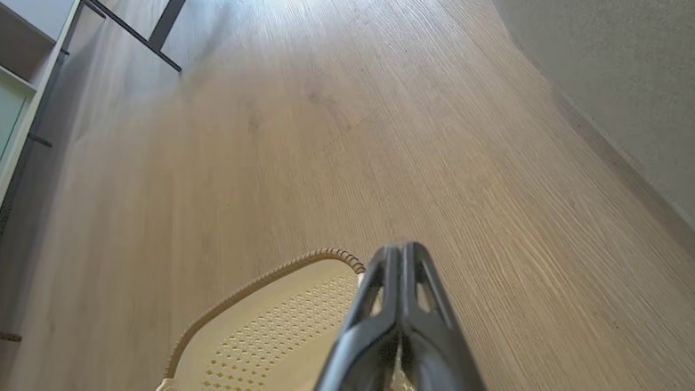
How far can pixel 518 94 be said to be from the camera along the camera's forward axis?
0.620 meters

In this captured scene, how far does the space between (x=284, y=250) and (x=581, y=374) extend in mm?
491

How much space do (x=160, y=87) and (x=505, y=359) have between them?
135.9 cm

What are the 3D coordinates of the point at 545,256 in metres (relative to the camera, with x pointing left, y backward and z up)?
(-0.227, -0.491, -0.071)

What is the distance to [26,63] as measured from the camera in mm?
1925

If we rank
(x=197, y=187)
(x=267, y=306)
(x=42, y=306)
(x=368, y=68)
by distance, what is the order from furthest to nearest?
(x=42, y=306), (x=197, y=187), (x=368, y=68), (x=267, y=306)

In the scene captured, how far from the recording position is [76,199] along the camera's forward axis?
1.434 meters

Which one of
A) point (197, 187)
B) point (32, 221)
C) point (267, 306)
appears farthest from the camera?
point (32, 221)

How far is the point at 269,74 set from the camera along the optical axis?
1094 mm

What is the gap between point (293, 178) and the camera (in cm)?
84.7

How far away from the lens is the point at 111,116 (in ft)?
5.297

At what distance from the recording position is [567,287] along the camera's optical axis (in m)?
0.461

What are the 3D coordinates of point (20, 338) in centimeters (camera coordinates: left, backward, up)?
(84.1, -122.8, -37.1)

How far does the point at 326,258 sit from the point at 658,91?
355mm

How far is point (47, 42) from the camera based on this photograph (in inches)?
74.78

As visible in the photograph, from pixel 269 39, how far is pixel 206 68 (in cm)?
25.7

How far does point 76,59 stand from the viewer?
7.692 feet

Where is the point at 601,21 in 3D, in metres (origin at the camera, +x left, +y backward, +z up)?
(-0.154, -0.253, 0.106)

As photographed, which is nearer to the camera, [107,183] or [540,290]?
[540,290]

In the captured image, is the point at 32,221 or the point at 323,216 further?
the point at 32,221

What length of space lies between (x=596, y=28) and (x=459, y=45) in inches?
19.89

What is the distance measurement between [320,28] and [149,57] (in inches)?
36.23

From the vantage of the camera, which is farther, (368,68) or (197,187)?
(197,187)
